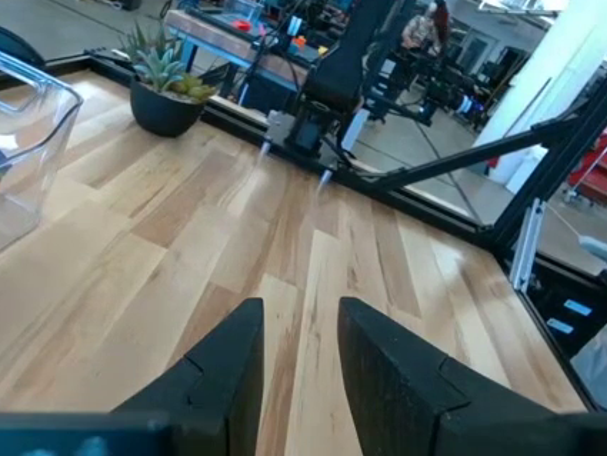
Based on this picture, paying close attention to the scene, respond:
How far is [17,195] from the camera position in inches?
14.50

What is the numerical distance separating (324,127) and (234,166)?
0.173 metres

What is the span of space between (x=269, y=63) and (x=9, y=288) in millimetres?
1690

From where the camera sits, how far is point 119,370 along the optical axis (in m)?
0.276

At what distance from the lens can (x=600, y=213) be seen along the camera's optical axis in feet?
13.296

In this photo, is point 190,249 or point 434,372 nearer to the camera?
point 434,372

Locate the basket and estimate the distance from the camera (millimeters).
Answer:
[4,115], 476 millimeters

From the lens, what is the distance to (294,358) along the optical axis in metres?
0.359

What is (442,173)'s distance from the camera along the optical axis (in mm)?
780

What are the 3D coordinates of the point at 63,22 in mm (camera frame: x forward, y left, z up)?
(3914, 2107, 1808)

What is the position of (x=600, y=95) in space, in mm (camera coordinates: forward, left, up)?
(706, -427, 191)

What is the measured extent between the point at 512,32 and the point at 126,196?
4.487 m

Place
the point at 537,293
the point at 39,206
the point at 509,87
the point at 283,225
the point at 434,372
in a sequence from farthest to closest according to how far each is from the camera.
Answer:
the point at 509,87 → the point at 537,293 → the point at 283,225 → the point at 39,206 → the point at 434,372

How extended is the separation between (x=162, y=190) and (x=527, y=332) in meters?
0.478

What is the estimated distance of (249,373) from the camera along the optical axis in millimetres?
72

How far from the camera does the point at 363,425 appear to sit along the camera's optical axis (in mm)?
90

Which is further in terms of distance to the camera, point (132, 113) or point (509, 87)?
point (509, 87)

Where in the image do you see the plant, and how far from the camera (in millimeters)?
(166, 80), 578 millimeters

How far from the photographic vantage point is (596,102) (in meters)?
0.709
